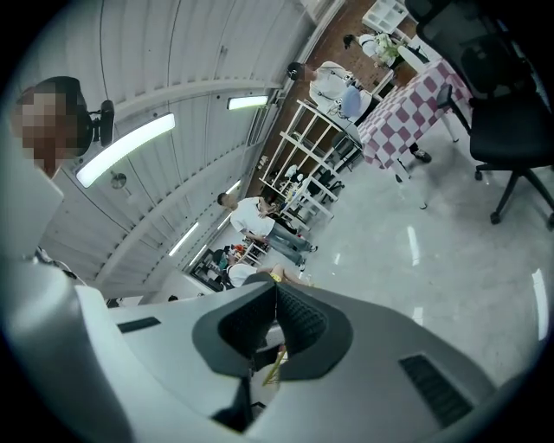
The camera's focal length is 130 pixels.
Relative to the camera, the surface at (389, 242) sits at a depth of ninety-seven centimetres.
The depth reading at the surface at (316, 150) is three hundred seventy centimetres.
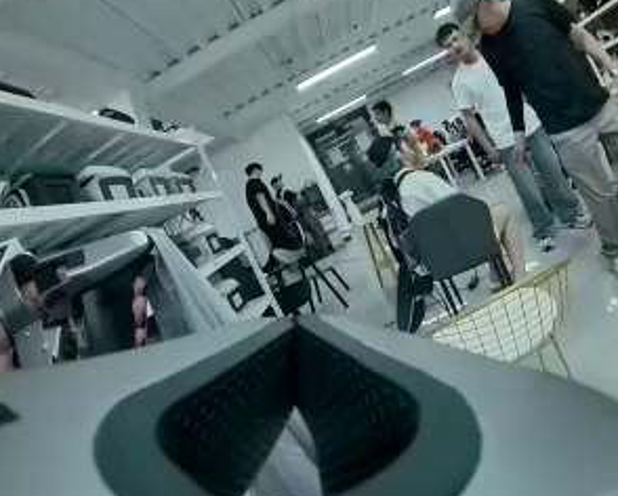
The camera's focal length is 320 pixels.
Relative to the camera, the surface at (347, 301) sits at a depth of three hundred thirty-three centimetres.
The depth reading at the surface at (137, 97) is two hundred fifty-four centimetres.
